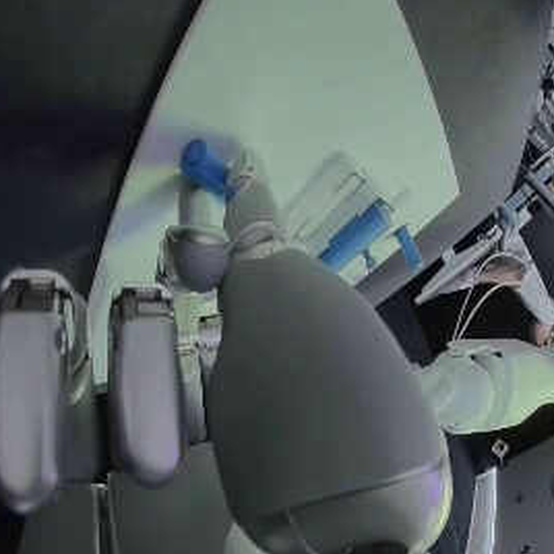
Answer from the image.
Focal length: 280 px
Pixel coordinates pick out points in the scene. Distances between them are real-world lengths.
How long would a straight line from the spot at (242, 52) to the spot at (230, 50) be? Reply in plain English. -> Measured point to point, the spot at (242, 52) and the spot at (230, 50) are 5 millimeters apart.
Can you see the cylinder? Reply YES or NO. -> YES
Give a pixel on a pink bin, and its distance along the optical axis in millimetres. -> I can't tell, because I don't see any pink bin.
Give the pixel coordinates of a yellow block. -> I'd need a view that shows the yellow block, and this one doesn't.
